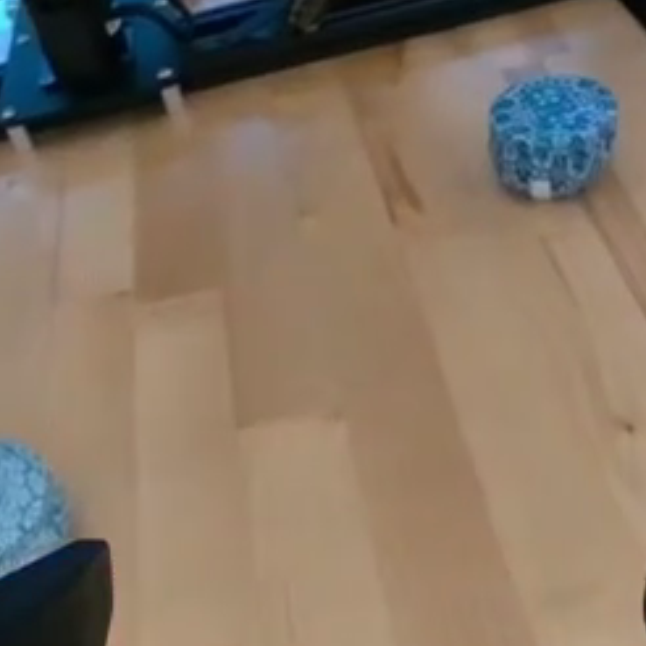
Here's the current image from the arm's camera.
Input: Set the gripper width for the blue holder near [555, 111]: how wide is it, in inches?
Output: approximately 2.3 in
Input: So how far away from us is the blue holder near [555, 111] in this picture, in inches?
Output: approximately 16.5 in
